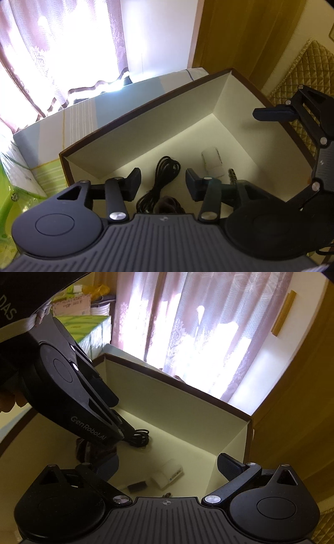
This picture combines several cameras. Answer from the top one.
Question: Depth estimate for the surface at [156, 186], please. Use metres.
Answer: 0.214

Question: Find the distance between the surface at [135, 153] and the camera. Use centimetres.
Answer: 22.2

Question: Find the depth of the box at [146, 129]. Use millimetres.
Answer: 186

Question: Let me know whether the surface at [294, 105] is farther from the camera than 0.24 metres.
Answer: no

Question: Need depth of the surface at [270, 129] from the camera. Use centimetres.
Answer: 18.2

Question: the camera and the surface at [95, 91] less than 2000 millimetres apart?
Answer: yes

